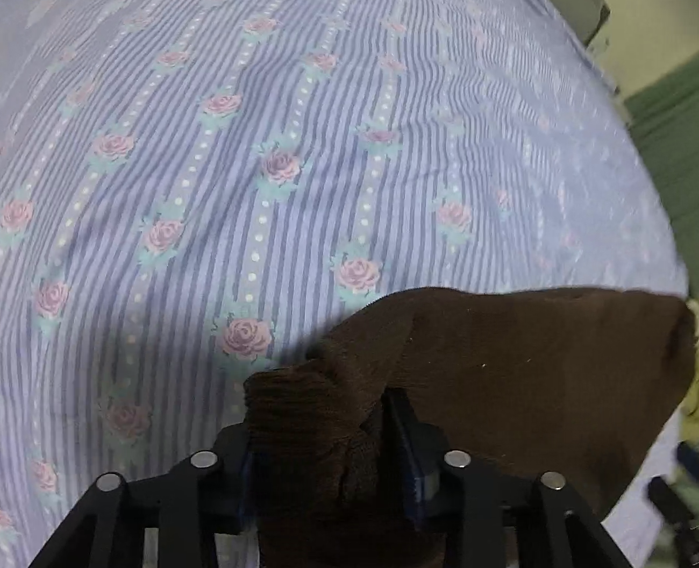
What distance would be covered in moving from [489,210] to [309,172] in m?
0.127

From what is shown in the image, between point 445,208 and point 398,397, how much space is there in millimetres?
128

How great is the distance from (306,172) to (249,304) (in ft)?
0.251

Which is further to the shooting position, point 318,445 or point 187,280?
point 187,280

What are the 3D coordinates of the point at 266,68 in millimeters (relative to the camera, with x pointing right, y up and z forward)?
(-51, 143, 179)

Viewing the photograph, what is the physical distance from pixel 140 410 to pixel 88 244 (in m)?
0.084

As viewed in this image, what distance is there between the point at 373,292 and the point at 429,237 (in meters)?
0.050

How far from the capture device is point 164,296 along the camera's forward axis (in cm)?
13.2

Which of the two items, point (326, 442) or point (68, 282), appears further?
point (68, 282)

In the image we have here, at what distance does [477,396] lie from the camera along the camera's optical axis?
145 mm

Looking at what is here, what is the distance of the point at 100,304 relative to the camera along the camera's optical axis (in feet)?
0.393

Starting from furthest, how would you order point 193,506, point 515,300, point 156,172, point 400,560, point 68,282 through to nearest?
point 515,300 > point 156,172 > point 68,282 > point 400,560 > point 193,506

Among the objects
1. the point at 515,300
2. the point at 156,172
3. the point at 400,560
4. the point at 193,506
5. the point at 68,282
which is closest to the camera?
the point at 193,506

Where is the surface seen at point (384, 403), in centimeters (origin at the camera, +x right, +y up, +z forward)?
(1.3, -4.1, 11.0)

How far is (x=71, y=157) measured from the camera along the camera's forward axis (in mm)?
126

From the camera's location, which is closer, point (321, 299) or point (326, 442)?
point (326, 442)

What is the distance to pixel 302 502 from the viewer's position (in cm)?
8.6

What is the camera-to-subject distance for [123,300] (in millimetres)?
124

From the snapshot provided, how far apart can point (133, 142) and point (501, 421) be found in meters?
0.246

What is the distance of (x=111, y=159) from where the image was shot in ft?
0.441

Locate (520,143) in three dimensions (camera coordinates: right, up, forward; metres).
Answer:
(0.161, 0.135, 0.263)

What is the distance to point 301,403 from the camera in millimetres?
94

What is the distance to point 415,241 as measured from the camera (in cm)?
18.1
